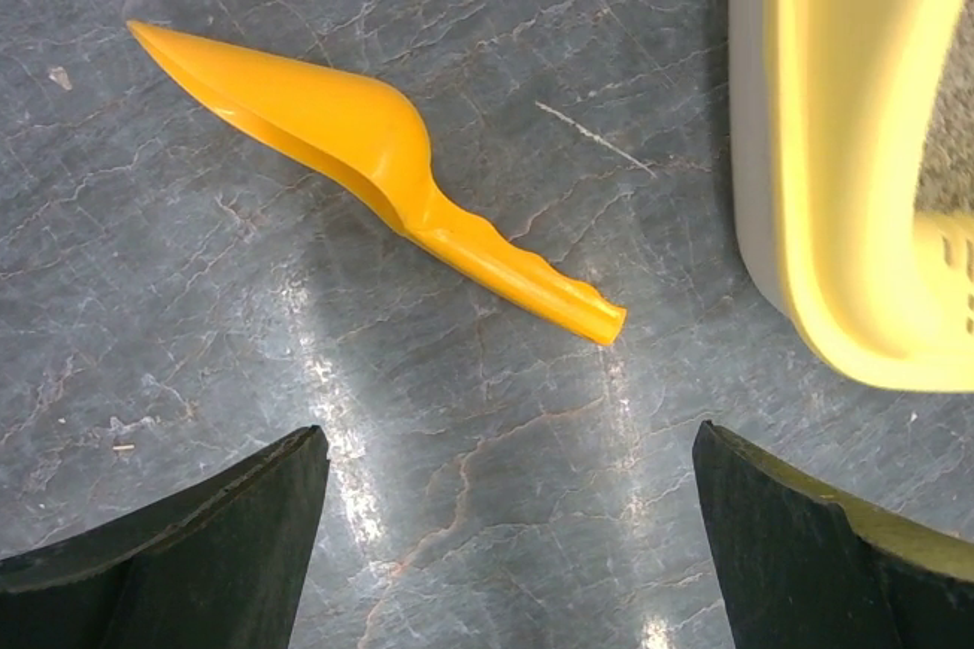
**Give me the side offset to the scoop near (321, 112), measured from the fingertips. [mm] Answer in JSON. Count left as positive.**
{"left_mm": 70}

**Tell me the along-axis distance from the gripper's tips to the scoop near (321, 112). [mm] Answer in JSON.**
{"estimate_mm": 138}

